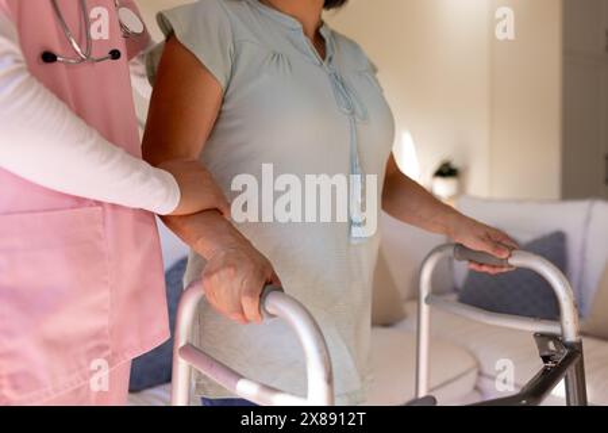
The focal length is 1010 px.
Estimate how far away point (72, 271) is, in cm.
142.3
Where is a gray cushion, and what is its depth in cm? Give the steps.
Pixel: (519, 284)
Edge pixels: (474, 306), (565, 261)
Apparent size = √((565 - 474)² + (306 - 261)²) = 102 px
Real size ≈ 35.6 cm
Distance = focal length × real size / apparent size = 1010 × 35.6 / 102 = 352.5 cm
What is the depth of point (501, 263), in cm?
183.5
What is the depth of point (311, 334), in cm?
127.7
